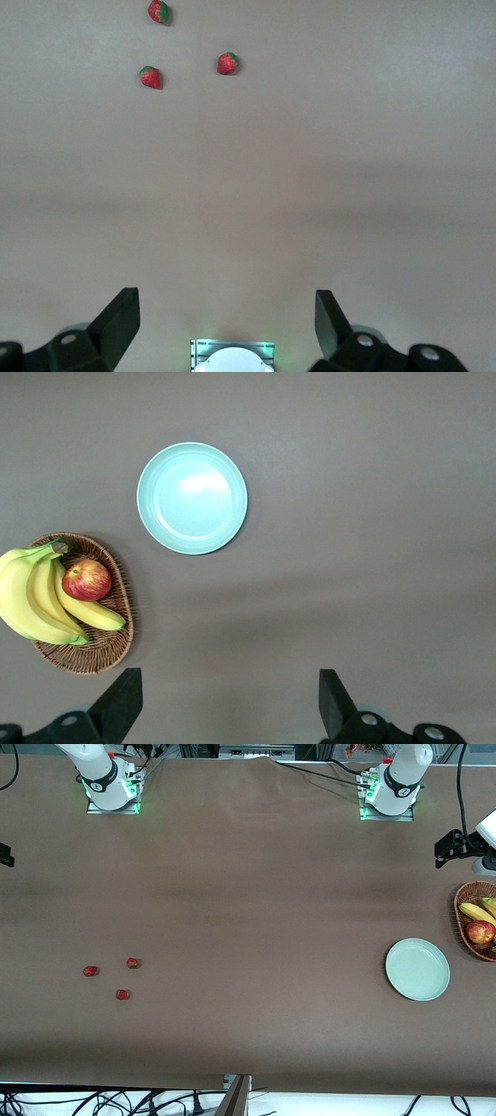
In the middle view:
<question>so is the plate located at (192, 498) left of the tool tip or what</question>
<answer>yes</answer>
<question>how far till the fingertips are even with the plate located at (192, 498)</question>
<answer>403 mm</answer>
